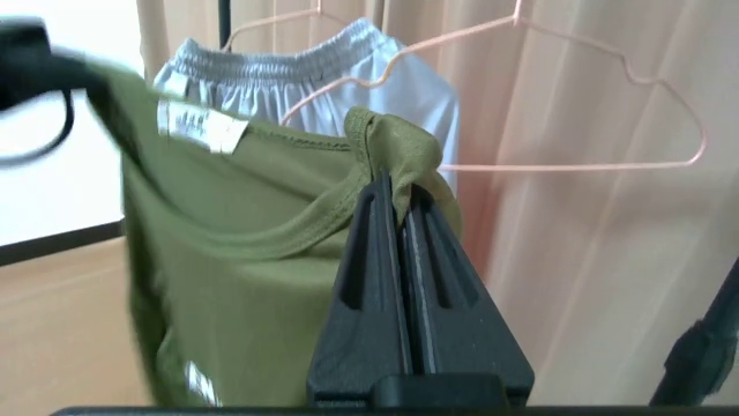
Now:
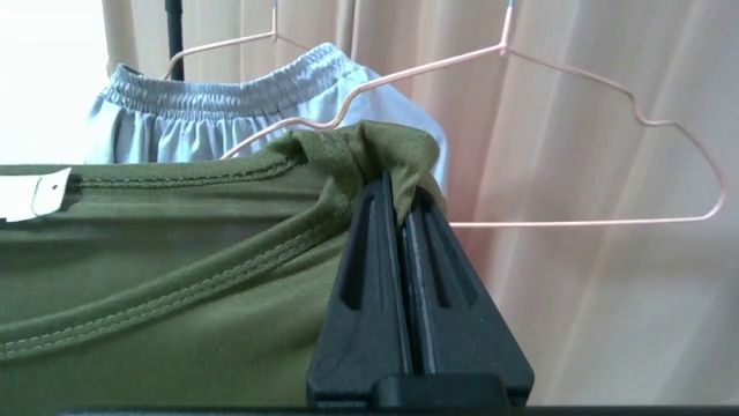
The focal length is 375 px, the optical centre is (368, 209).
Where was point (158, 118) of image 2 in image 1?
[219, 86]
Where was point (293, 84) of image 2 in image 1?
[337, 55]
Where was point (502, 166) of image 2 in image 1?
[516, 130]
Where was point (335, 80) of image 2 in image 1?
[371, 50]
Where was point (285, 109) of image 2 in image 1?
[328, 76]
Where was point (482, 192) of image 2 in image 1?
[497, 154]
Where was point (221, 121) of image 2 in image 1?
[274, 88]
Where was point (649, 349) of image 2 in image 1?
[645, 291]
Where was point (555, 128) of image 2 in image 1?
[565, 94]
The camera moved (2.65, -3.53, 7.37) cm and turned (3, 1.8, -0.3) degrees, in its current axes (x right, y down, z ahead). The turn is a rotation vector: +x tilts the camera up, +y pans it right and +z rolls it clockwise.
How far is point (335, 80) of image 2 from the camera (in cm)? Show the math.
Same point in image 1: (371, 50)
Lens distortion: small
Without the rotation = (371, 50) rotated by (-3, -1.8, 0.3) degrees = (360, 73)
Parallax in x = 360 - 335 = 25 px
Pixels from centre = 360 - 368 = -8 px
Depth = (focal length * move right - pixels from centre * move ahead) / parallax = (375 * 2.65 - (-8) * 7.37) / 25 = (993.75 - (-58.96)) / 25 = 1052.71 / 25 = 42.1 cm
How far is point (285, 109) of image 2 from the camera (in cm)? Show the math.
Same point in image 1: (328, 76)
Lens distortion: small
Without the rotation = (328, 76) rotated by (-3, -1.8, 0.3) degrees = (317, 97)
Parallax in x = 317 - 285 = 32 px
Pixels from centre = 317 - 368 = -51 px
Depth = (focal length * move right - pixels from centre * move ahead) / parallax = (375 * 2.65 - (-51) * 7.37) / 32 = (993.75 - (-375.87)) / 32 = 1369.62 / 32 = 42.8 cm
